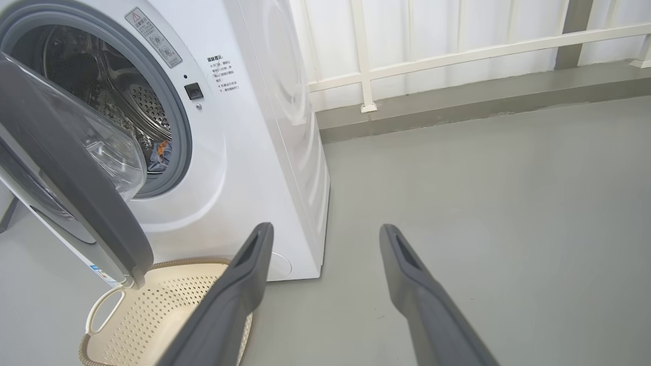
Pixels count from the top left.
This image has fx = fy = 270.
Seen from the camera, point 618,101 lies further off than the cream basket at 149,319 by about 0.317 meters.
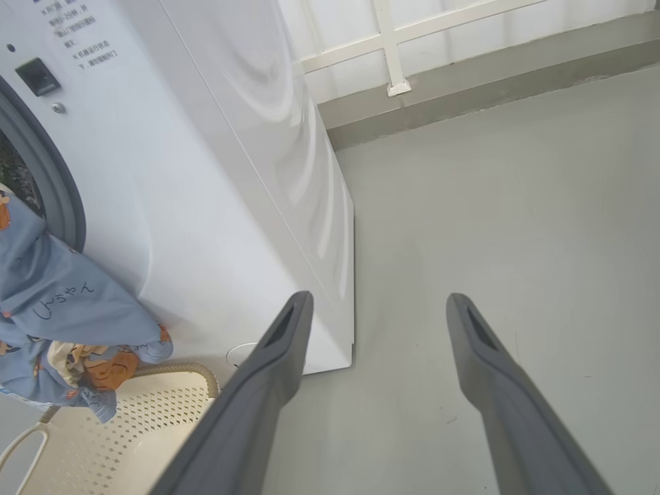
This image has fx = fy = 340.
Seen from the camera, point 327,100 lies further off than the white railed wall at 396,42 by about 0.173 meters.
